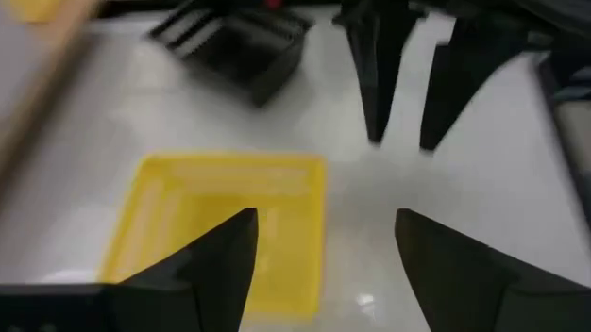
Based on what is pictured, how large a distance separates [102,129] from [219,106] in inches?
5.57

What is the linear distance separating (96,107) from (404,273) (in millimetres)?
396

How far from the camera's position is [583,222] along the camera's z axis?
258 mm

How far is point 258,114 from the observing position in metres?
0.348

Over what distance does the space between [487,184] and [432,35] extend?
20.6cm

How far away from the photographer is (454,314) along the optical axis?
7.2cm

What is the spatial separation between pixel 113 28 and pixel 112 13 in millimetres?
39

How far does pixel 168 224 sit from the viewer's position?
0.287 m

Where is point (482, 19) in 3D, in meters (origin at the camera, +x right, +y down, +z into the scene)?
(0.096, -0.075, 0.155)

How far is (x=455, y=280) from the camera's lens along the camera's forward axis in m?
0.071

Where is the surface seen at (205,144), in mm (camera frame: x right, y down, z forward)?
(-99, -23, 336)

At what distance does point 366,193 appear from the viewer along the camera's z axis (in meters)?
0.290

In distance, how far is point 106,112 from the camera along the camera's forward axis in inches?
14.76

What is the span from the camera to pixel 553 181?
277 mm

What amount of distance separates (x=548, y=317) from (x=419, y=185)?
25.3 cm

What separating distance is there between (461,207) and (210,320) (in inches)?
10.62

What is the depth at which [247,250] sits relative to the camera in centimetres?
9.0

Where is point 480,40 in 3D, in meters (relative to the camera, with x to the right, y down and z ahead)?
(0.101, -0.069, 0.165)
